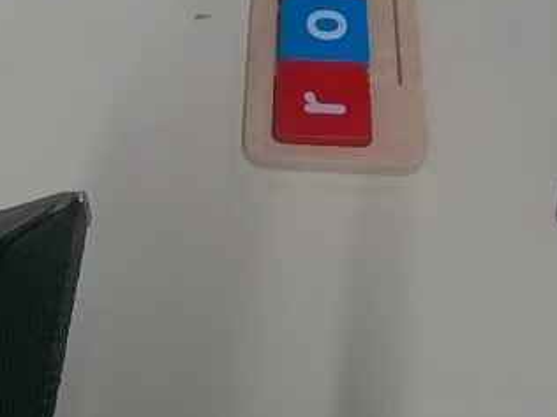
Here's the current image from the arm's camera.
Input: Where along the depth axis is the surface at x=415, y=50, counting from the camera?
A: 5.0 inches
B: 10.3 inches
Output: B
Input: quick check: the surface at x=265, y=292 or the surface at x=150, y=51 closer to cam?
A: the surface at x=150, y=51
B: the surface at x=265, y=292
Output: B
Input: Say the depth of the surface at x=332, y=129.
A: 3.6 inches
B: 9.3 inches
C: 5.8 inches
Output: B
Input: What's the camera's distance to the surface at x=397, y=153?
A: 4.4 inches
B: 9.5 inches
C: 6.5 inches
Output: B
